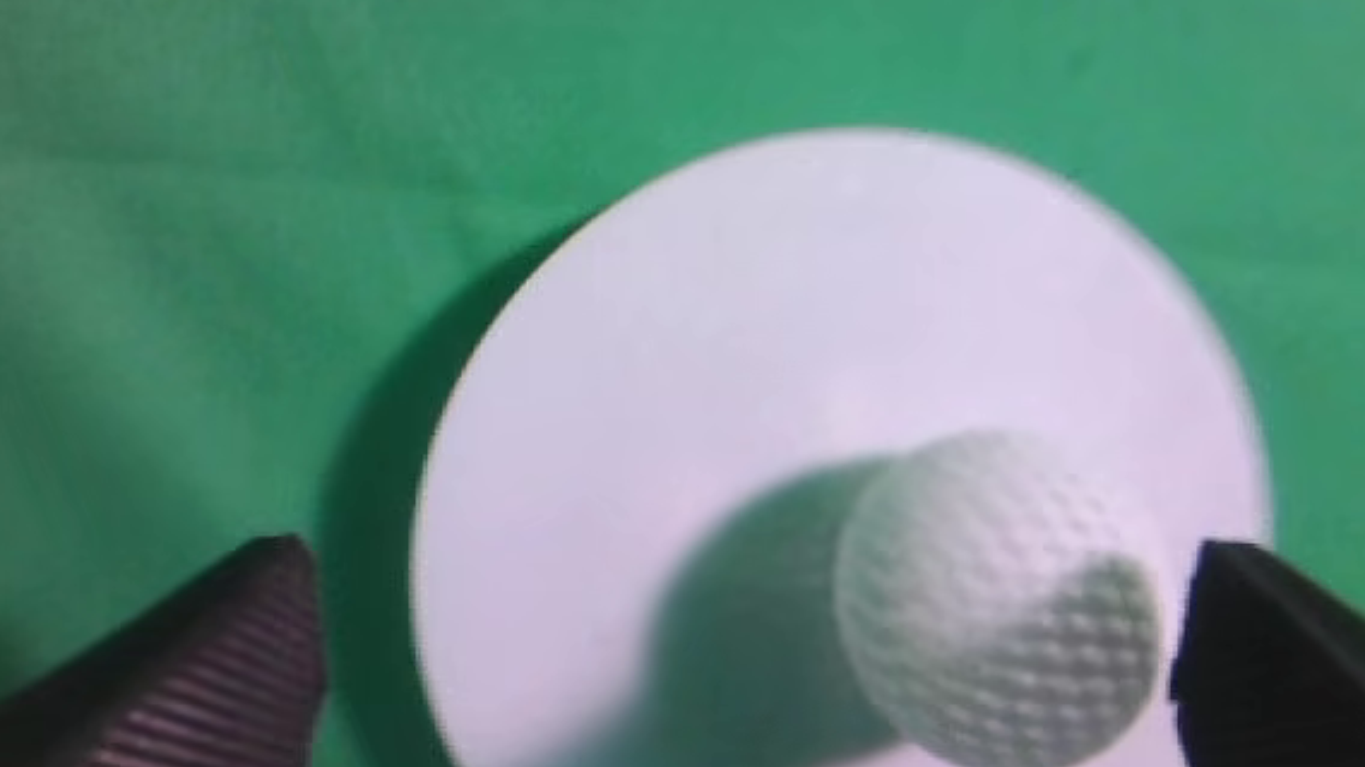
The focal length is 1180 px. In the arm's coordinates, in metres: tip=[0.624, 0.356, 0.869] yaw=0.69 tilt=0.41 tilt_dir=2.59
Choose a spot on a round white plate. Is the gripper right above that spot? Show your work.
Round white plate: pixel (690, 431)
Where the gripper would land: (800, 544)
Gap right in the image ≈ -0.016 m
Gap up in the image ≈ 0.016 m
Image right, in the arm's axes = (cos(yaw), sin(yaw)) = (cos(0.69), sin(0.69)) = (0.771, 0.637)
Image up, in the arm's axes = (-sin(yaw), cos(yaw)) = (-0.637, 0.771)
Move = gap right × image right + gap up × image up = -0.016 × (0.771, 0.637) + 0.016 × (-0.637, 0.771) = (-0.023, 0.002) m
Target = tip + move = (0.624, 0.356) + (-0.023, 0.002) = (0.601, 0.358) m
Length of the move = √((-0.023)² + 0.002²) = 0.023 m
Lined up (within 0.02 m)? 0.023 ≥ 0.02, so no
